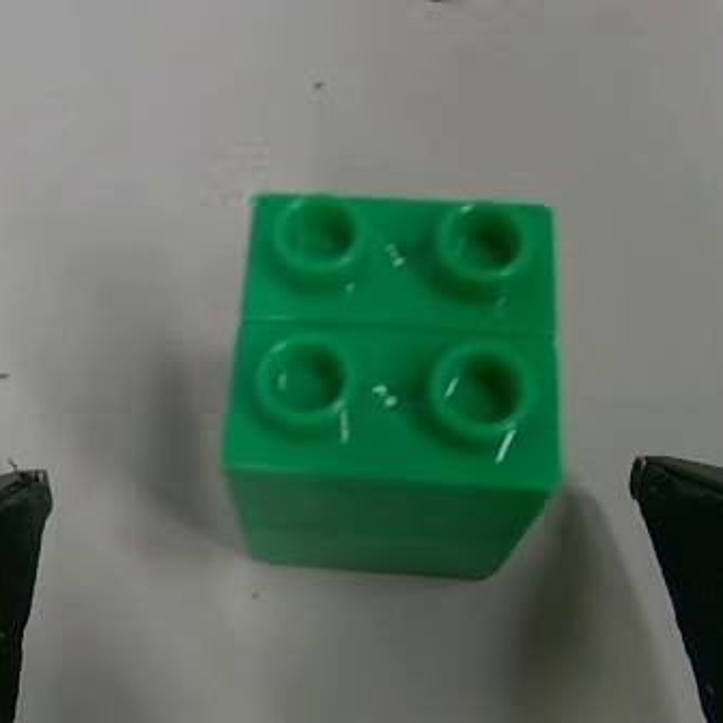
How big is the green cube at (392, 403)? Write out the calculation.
Actual span: about 4.3 cm
Endpoints: (386, 572), (400, 200)
Apparent span = sqrt((400 - 386)^2 + (572 - 200)^2) = 372 px
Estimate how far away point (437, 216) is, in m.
0.090
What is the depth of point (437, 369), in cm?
8.2
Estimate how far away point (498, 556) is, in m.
0.095
